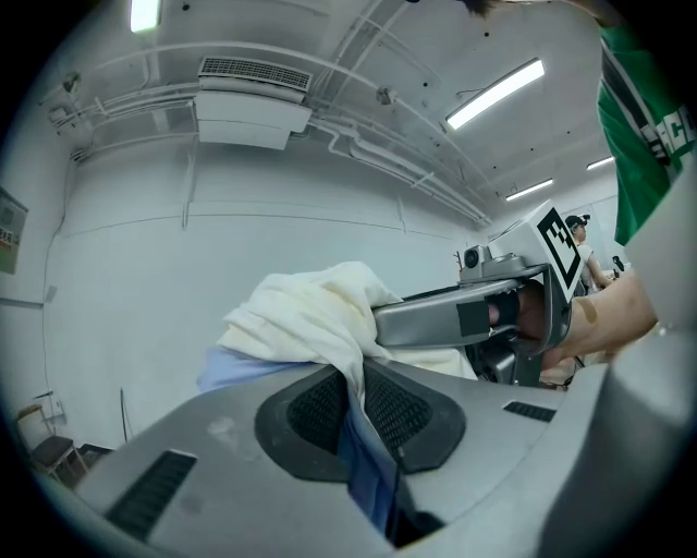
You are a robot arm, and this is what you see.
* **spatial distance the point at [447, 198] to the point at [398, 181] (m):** 0.94
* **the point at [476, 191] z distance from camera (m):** 3.59
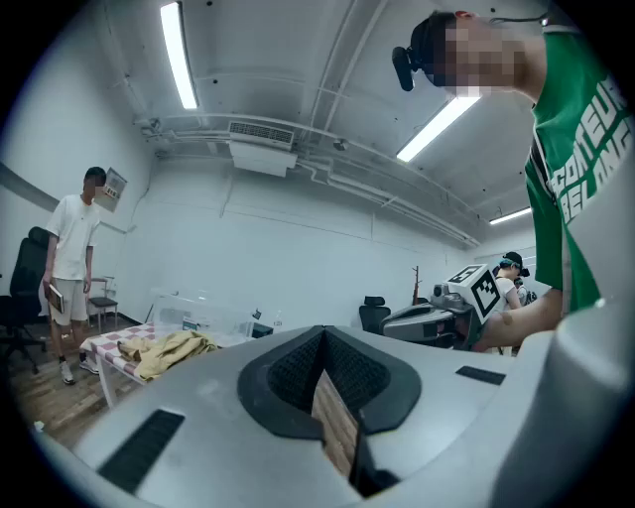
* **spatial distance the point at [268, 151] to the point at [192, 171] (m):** 1.60
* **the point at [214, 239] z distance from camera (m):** 2.00
